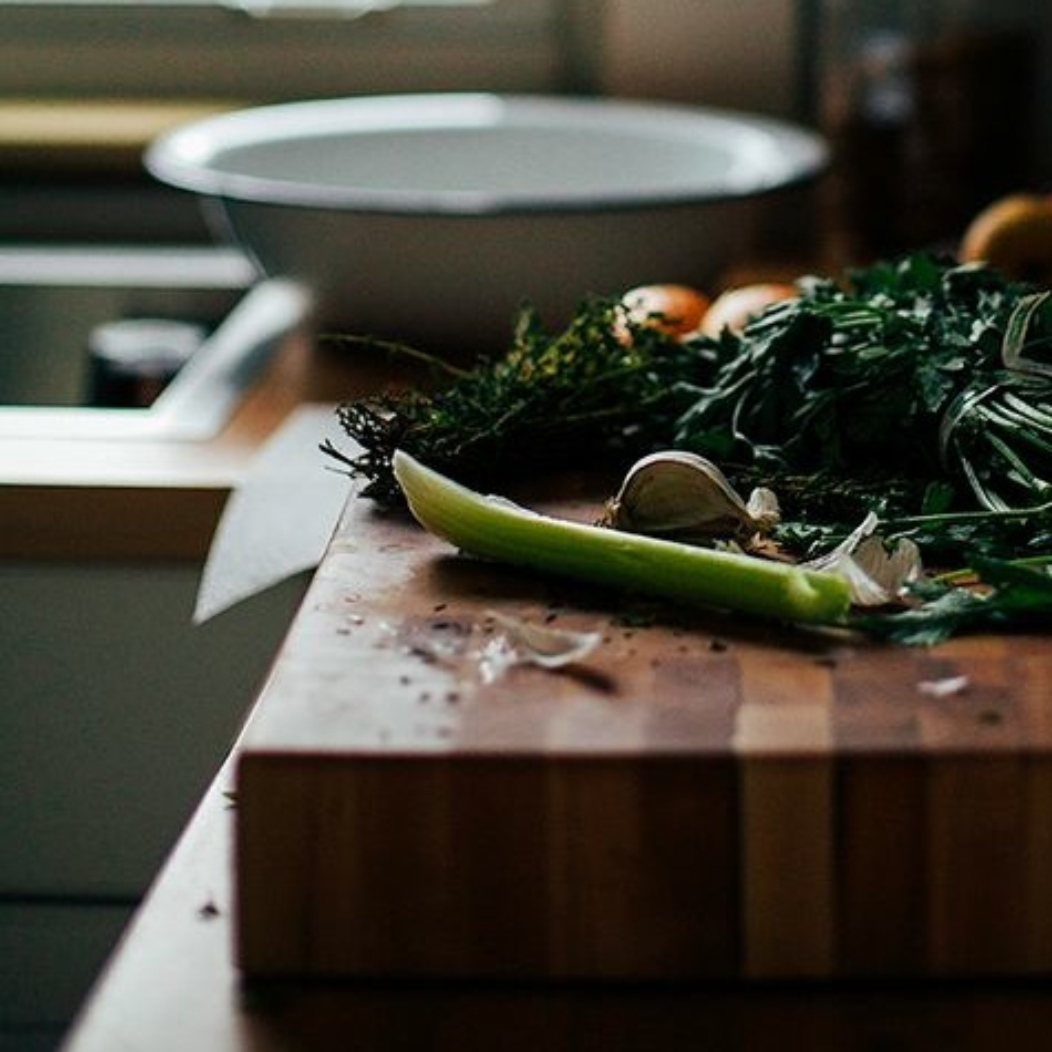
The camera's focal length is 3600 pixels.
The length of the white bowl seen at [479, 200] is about 1.1 feet.
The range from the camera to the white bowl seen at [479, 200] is 5.7 feet.
